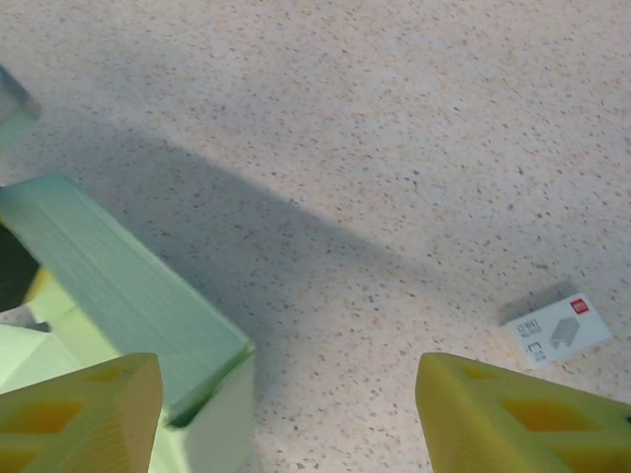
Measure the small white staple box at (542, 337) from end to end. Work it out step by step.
Physical span ~ 5.8 cm
Edge pixels: (513, 350), (598, 314)
Apparent span = sqrt((598 - 513)**2 + (350 - 314)**2) = 92 px
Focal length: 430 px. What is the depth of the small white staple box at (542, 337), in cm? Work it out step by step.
Distance = focal length * physical span / apparent span = 430 * 5.8 / 92 = 27.1 cm
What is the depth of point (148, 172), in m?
0.353
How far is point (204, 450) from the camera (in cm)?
17.7
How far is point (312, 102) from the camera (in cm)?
36.6
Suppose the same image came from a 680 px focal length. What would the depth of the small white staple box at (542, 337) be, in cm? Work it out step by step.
Distance = focal length * physical span / apparent span = 680 * 5.8 / 92 = 42.9 cm
